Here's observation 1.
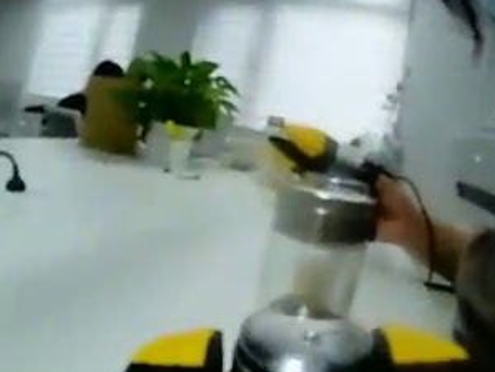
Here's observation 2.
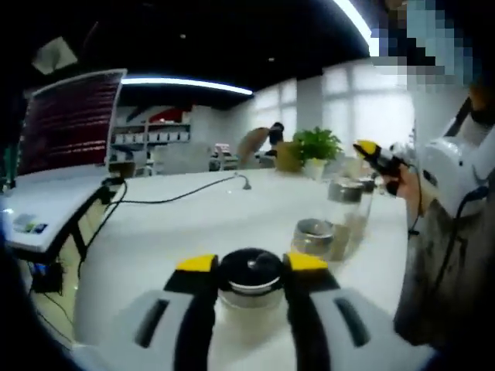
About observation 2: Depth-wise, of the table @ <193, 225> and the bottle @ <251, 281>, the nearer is the bottle.
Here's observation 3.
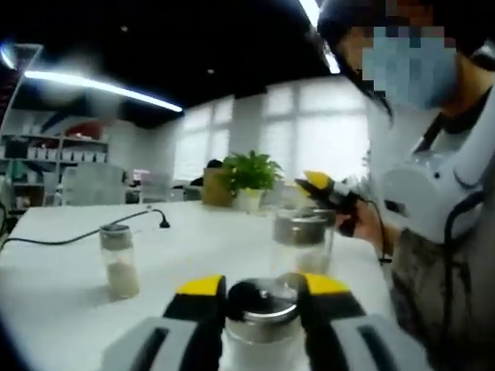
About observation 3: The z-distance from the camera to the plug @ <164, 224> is 54.0 centimetres.
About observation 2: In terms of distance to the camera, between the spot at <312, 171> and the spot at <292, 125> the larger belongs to the spot at <292, 125>.
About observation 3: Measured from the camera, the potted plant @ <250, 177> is 110.4 centimetres away.
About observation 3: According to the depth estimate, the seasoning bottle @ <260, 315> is 7.5 centimetres from the camera.
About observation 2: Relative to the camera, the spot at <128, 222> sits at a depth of 29.4 centimetres.
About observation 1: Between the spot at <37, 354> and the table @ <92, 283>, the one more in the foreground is the spot at <37, 354>.
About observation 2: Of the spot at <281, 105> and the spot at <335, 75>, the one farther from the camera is the spot at <281, 105>.
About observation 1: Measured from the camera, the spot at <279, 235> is 18.1 centimetres away.
